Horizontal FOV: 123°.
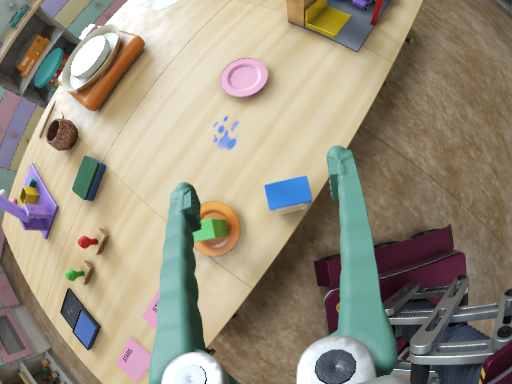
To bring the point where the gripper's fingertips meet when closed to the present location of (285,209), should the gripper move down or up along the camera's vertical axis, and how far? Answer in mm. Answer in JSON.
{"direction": "down", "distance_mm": 33}

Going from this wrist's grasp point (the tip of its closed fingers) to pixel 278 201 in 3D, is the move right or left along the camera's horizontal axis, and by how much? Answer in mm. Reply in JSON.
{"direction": "right", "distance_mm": 21}

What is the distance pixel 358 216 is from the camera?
3.62 inches

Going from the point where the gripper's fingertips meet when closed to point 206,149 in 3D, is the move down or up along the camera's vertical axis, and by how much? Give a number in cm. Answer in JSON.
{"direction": "up", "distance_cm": 7.2}

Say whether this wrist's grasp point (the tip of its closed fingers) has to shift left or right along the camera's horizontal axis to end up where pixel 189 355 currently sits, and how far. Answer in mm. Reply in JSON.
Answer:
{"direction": "left", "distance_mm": 21}

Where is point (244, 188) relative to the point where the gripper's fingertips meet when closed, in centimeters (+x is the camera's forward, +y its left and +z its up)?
(25.5, 2.4, -0.4)

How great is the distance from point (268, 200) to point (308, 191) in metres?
0.046

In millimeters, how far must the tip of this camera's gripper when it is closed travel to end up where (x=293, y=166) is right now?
257

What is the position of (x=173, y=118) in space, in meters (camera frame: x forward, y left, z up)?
(0.473, 0.176, 0.156)

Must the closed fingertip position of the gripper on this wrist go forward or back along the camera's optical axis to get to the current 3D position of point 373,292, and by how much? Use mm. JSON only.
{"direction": "back", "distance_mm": 115}

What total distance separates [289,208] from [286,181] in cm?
5.2

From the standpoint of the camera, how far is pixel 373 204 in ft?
3.297

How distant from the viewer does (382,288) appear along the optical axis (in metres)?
0.710

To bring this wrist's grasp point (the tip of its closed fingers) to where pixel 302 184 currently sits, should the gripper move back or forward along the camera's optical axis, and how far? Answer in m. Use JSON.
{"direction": "forward", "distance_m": 0.091}

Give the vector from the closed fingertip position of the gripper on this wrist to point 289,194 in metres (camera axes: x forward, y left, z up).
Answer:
(0.092, -0.034, -0.013)

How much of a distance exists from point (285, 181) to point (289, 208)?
52mm

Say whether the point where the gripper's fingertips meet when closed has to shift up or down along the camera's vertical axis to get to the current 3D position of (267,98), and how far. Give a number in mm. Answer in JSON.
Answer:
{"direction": "up", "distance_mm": 173}

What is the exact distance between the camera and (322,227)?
3.381 feet

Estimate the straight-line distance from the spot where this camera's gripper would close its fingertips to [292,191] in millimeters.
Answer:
99

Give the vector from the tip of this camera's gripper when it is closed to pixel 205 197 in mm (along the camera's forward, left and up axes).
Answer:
(265, 98, -20)
